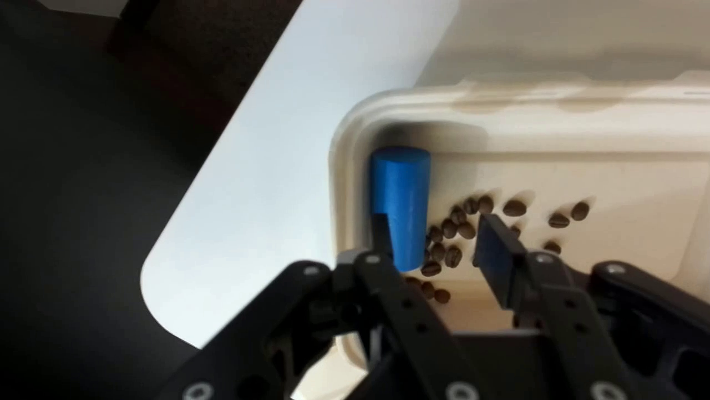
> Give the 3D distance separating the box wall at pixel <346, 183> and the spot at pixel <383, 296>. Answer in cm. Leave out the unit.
9.0
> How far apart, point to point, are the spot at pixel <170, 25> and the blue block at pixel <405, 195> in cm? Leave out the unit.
94.6
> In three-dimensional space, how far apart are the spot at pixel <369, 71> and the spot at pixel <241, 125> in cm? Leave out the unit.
7.3
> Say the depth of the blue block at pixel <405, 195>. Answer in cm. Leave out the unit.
19.5
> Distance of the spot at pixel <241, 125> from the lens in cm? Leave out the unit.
21.7
